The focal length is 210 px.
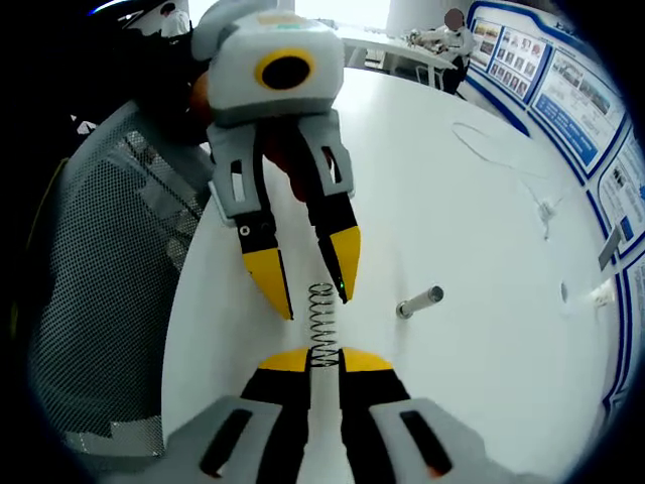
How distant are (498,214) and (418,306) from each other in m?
0.245

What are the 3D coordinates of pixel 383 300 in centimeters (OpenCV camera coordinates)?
(5.2, 4.8, 18.5)

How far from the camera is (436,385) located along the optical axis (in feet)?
0.488

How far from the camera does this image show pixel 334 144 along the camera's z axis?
0.125 m

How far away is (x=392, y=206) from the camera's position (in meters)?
0.236

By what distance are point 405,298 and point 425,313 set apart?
0.026 m

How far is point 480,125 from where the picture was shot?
0.406m

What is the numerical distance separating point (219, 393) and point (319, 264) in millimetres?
155

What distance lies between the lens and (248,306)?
17.6 cm

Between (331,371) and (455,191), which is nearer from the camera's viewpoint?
(331,371)

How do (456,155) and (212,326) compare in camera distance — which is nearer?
(212,326)

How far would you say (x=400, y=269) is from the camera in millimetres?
200

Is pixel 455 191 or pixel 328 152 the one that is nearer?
pixel 328 152

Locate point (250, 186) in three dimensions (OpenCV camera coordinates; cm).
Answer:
(-4.4, -3.6, 11.4)

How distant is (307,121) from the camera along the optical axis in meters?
0.120

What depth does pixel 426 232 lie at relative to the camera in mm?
222

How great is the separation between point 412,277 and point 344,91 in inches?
17.19

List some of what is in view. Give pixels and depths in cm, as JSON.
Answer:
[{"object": "spring", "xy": [323, 318], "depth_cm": 17.6}]
